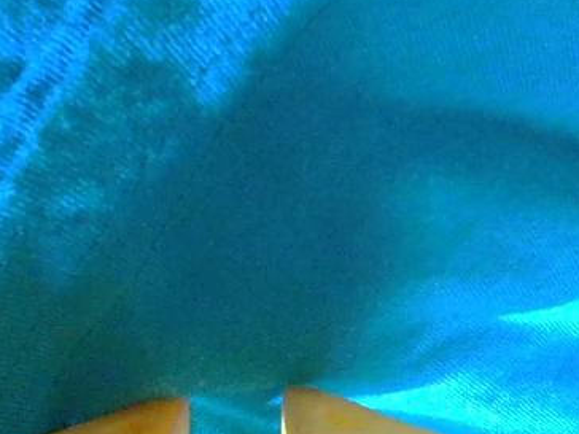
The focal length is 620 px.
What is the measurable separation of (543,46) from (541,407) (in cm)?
6.2

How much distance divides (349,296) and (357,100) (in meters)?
0.027

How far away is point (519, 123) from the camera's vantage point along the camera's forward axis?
8.4 cm

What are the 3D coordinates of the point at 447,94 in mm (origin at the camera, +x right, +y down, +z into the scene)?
(20, -15, 80)

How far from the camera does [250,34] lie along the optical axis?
2.68 inches

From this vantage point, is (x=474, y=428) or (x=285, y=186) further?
(x=474, y=428)

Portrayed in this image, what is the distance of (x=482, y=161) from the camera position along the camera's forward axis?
0.085 metres

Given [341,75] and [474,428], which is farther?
[474,428]

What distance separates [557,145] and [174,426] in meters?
0.063

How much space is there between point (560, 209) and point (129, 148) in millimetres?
60

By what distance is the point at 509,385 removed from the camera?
0.105 metres

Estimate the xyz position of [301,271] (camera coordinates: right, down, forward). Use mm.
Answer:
(1, 7, 83)

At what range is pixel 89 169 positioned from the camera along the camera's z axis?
67mm

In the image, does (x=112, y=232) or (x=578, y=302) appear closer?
(x=112, y=232)

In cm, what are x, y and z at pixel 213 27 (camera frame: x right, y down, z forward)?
(-0.8, -2.0, 6.6)

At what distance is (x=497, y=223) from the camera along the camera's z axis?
0.291 feet

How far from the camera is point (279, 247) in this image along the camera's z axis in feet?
0.267

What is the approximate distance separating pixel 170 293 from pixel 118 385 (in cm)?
1.5

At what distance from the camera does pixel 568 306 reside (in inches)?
4.05

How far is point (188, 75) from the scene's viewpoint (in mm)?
67
